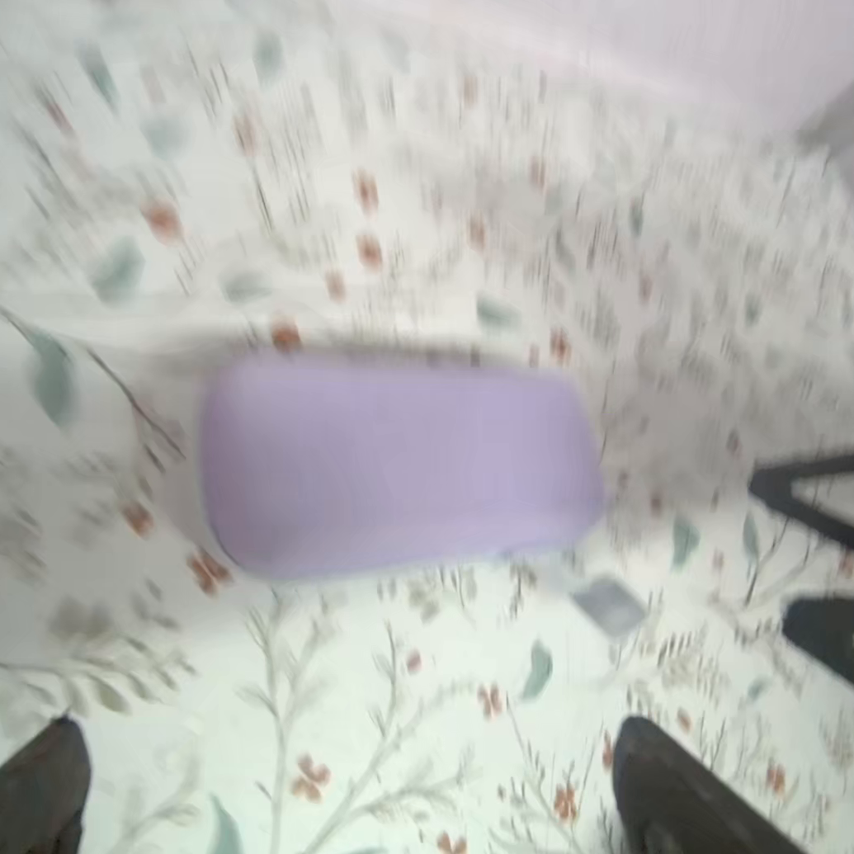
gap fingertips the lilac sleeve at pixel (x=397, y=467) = 0.111 m
